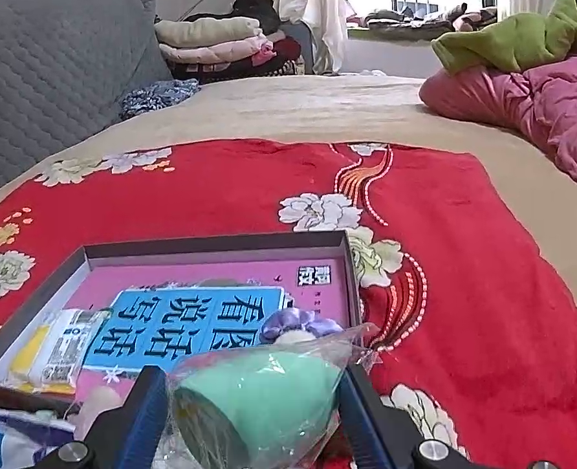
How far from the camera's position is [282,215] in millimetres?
492

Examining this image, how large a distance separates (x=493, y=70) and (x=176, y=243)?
0.903 metres

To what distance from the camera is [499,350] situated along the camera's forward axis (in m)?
0.272

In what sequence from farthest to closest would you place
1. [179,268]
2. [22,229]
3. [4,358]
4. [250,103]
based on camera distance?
1. [250,103]
2. [22,229]
3. [179,268]
4. [4,358]

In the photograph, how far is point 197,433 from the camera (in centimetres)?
10.6

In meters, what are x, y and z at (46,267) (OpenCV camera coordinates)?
(-0.296, 0.035, 0.421)

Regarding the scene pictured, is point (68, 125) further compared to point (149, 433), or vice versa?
point (68, 125)

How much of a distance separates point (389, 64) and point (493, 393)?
2.832m

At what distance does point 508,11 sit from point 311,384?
3159mm

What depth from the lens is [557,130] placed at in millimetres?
678

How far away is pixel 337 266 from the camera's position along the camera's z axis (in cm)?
38.8

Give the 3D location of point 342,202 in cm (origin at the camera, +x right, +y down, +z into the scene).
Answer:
(7.1, -4.2, 51.5)

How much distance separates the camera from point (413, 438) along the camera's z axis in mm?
80

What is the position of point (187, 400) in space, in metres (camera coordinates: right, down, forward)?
(-0.029, 0.048, 0.105)

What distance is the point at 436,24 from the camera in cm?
248.3

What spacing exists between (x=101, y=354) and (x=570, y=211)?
2.116 feet

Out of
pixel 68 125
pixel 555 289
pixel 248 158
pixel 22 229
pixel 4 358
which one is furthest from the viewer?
pixel 68 125

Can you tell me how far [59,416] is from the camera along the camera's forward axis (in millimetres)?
211

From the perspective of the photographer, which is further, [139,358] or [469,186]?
[469,186]

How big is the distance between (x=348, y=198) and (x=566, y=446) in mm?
394

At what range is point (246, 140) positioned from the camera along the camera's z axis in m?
0.699

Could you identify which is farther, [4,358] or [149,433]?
[4,358]

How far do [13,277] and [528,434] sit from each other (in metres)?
0.542
